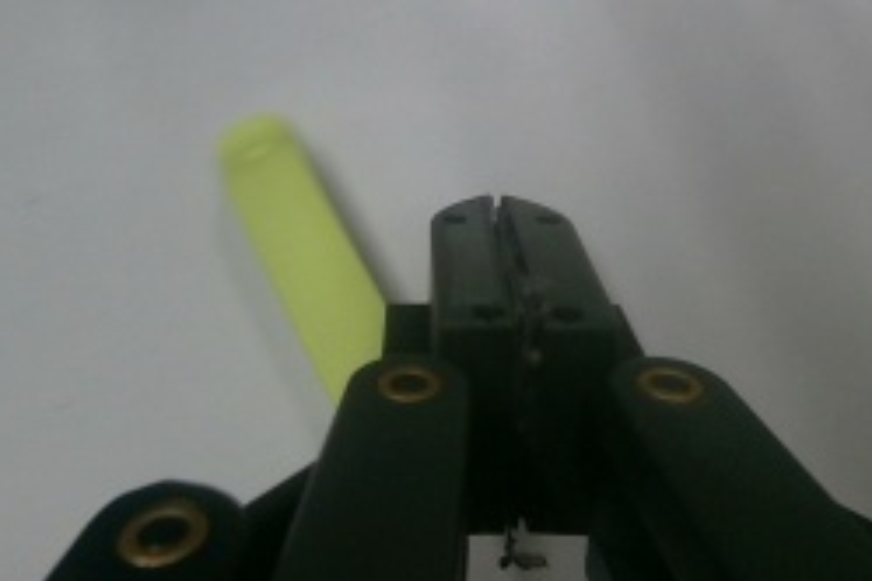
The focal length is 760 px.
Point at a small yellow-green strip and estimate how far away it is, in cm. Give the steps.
Position in the image: (320, 274)
Opposite edges: (266, 271), (344, 232)
Size in pixels = √((344 - 266)² + (271 - 232)²) = 87 px
Real size ≈ 1.3 cm
Distance = focal length · real size / size in pixels = 760 · 1.3 / 87 = 11.4 cm
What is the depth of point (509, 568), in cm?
8.9
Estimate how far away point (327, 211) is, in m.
0.117
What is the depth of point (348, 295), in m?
0.105
